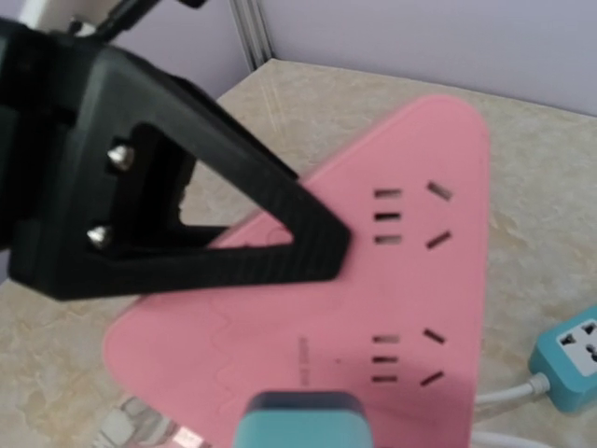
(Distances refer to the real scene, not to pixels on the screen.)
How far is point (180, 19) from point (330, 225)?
2.046 feet

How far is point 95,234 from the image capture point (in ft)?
0.371

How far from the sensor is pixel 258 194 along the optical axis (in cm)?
12.0

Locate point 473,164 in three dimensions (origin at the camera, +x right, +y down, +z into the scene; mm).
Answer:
(49, -16, 124)

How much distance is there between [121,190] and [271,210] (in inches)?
1.52

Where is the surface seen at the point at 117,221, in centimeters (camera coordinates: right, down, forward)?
(-4.6, -0.1, 12.0)

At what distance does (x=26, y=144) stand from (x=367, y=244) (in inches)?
3.57

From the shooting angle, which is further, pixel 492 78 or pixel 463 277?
pixel 492 78

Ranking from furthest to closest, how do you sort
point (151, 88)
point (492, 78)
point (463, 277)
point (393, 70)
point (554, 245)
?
point (393, 70)
point (492, 78)
point (554, 245)
point (463, 277)
point (151, 88)

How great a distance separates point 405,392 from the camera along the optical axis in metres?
0.135

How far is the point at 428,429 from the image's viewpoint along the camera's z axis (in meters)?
0.137

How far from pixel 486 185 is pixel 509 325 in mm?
254

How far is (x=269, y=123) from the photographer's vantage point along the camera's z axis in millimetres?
605

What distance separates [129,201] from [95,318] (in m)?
0.362

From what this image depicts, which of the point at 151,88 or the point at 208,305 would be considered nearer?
the point at 151,88

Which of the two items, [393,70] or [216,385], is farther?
[393,70]

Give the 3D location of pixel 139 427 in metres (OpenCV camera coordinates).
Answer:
(-0.082, 0.108, 0.235)

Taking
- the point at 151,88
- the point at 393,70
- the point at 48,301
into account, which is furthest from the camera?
the point at 393,70

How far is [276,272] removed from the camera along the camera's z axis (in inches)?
4.98

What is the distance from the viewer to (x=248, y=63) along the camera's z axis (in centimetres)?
76.8

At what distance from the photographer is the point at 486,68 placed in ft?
1.763

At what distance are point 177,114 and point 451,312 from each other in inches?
3.58

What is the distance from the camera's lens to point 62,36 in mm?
107
